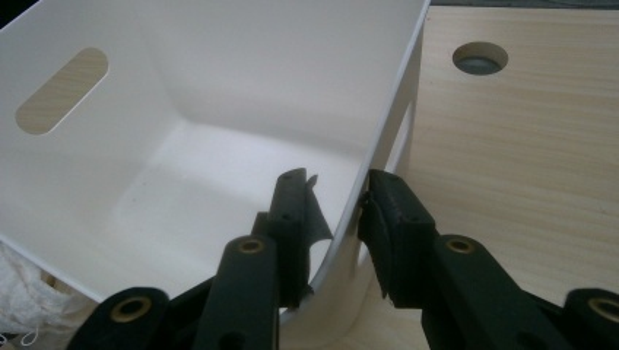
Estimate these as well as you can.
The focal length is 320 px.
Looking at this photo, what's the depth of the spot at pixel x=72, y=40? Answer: Estimated at 23.1 centimeters.
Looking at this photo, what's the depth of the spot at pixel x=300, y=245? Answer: Estimated at 7.5 centimeters.
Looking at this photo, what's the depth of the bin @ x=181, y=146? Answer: Estimated at 30.6 centimeters.
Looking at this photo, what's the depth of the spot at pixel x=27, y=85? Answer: Estimated at 21.8 centimeters.
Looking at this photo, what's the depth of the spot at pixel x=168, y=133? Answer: Estimated at 31.0 centimeters.
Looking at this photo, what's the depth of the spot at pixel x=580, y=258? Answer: Estimated at 20.1 centimeters.
